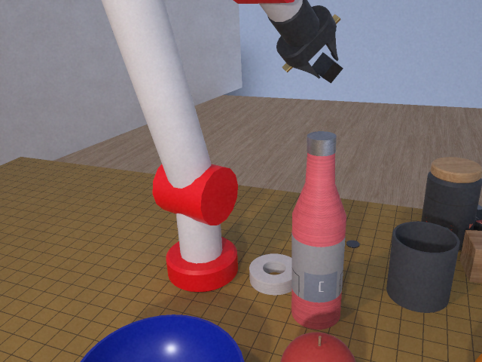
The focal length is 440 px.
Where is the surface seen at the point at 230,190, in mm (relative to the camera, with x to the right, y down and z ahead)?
(-13, 12, 577)

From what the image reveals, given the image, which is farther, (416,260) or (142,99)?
(416,260)

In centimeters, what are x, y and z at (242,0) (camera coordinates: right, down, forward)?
(0.3, -25.8, 62.9)

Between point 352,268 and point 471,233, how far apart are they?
0.555ft

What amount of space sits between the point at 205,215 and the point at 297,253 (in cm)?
12.4

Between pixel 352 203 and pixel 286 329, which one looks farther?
pixel 352 203

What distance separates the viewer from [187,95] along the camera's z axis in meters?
0.494

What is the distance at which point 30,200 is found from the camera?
88.4cm

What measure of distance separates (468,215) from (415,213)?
0.144 metres

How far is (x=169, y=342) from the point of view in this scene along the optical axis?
47.2cm

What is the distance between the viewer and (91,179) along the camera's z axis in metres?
0.966

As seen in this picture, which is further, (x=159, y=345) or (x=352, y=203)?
(x=352, y=203)

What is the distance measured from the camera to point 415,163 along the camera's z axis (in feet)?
10.550

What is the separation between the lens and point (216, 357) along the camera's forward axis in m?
0.451

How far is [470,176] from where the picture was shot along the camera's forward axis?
60.4cm

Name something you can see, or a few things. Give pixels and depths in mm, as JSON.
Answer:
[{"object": "jar", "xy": [453, 194], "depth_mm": 615}, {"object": "bottle", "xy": [318, 239], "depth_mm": 472}]

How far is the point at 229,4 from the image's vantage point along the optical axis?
17.243 ft

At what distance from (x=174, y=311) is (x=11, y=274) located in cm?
27.2
